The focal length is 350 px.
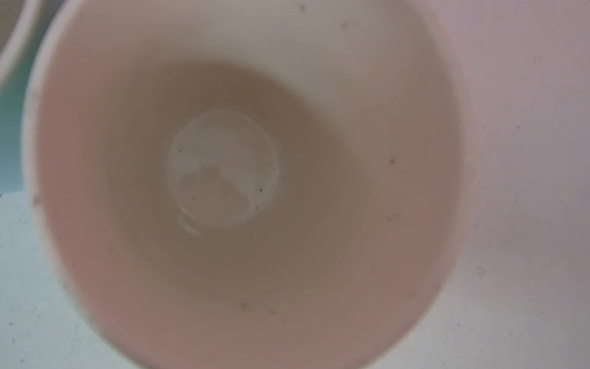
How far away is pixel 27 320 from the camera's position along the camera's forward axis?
0.457 feet

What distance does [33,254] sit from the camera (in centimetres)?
14.0

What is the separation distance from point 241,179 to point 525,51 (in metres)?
0.171

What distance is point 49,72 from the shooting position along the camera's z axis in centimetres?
5.2

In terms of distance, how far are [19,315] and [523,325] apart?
0.757 feet

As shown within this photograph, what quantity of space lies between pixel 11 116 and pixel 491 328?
20.9 cm

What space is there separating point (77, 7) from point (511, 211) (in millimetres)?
207

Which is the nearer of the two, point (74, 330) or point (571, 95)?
point (74, 330)

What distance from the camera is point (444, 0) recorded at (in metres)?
0.197

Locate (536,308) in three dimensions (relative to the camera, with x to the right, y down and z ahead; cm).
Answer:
(11.2, 5.3, 19.6)

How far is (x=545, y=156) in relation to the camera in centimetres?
20.4

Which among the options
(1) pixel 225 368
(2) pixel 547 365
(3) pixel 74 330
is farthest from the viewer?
(2) pixel 547 365

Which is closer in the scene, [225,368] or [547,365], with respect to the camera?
[225,368]

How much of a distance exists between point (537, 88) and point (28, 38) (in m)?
0.234

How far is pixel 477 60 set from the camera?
19.9 cm

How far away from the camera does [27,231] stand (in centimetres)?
14.0

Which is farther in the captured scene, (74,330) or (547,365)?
(547,365)

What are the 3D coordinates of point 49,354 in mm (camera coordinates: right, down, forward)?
(-105, 68, 141)

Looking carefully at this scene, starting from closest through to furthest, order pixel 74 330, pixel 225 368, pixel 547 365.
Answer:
pixel 225 368 → pixel 74 330 → pixel 547 365

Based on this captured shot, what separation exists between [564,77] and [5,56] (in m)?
0.253

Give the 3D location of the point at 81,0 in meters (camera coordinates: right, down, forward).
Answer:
(-0.039, -0.031, 0.054)

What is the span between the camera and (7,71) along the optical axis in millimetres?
53

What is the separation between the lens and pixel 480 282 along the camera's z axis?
0.190 metres
